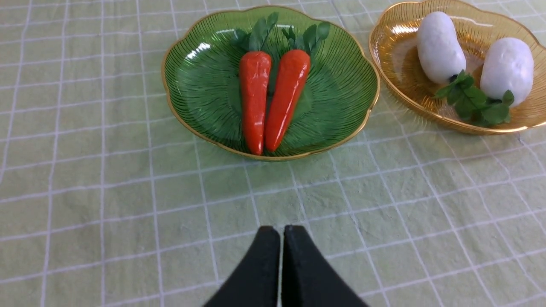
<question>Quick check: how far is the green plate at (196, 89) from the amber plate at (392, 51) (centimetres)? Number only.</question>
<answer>26.8</answer>
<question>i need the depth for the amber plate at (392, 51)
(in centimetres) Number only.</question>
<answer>52.4</answer>
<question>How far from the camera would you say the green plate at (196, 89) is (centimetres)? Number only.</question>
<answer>45.9</answer>
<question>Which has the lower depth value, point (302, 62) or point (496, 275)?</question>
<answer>point (496, 275)</answer>
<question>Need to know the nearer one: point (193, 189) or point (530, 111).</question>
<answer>point (193, 189)</answer>
